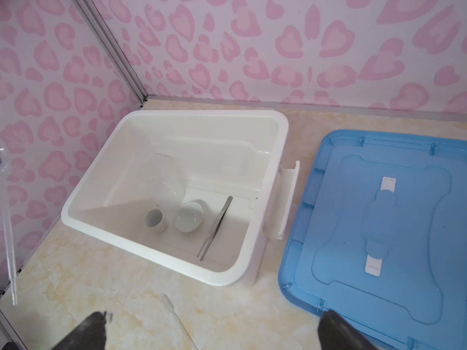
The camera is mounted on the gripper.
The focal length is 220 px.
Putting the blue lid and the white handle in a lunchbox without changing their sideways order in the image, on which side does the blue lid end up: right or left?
Right
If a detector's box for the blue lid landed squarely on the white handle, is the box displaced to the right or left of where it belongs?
Left
